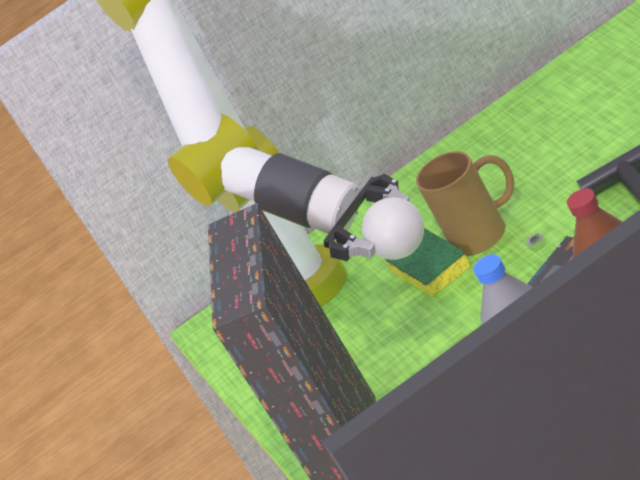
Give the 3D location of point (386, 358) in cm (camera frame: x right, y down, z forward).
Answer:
(7.7, 13.7, 256.8)

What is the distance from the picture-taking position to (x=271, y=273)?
2.290 metres

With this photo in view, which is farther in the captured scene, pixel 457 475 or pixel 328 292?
pixel 328 292

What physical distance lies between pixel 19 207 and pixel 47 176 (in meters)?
0.109

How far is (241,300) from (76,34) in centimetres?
54.0

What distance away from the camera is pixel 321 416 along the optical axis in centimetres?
229.4

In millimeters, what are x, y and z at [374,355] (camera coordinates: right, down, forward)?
(63, 134, 2582)

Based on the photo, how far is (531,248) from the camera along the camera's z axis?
2594mm

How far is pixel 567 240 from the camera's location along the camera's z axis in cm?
251.6

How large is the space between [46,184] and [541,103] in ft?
8.466

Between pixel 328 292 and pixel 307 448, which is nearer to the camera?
pixel 307 448

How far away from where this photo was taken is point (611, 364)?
5.875 feet

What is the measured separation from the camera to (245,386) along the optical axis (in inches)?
104.36

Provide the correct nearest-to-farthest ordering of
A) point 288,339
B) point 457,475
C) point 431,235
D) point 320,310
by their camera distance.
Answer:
point 457,475
point 288,339
point 320,310
point 431,235

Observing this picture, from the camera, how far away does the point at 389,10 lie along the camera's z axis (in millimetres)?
2791

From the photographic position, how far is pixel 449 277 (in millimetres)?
2617

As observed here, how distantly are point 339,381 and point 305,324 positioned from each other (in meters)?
0.083
